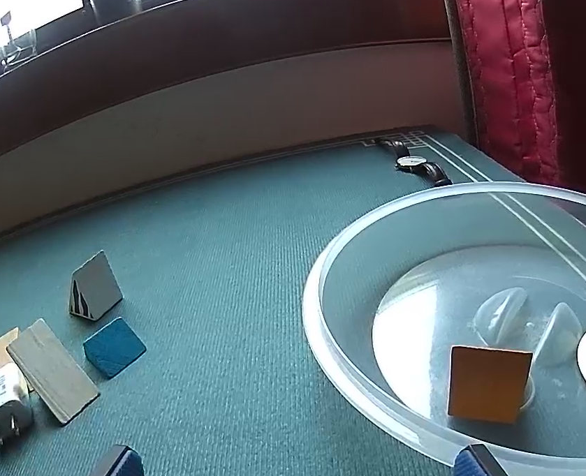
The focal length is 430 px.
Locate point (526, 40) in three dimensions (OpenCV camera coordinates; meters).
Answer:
(0.203, -0.191, 0.319)

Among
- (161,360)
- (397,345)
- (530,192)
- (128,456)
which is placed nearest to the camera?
(128,456)

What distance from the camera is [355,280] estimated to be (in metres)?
0.238

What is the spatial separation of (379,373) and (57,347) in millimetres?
179

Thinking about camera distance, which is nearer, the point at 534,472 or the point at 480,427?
the point at 534,472

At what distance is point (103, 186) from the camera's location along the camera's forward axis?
57.4 centimetres

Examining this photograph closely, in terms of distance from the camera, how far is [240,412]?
0.185 m

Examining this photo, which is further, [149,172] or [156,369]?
[149,172]

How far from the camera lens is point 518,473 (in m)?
0.098

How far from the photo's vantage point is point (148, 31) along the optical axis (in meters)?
0.498

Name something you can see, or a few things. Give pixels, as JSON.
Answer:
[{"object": "clear plastic bowl", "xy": [347, 355]}]

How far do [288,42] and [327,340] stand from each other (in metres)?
0.466

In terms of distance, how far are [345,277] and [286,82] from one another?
390 millimetres

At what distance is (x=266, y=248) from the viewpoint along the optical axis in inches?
12.81

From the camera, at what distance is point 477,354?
0.137 m

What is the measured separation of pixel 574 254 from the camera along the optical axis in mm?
246

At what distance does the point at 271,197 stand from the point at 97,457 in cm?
29.4

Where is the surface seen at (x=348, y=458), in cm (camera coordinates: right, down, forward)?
(2.2, 8.6, 15.3)
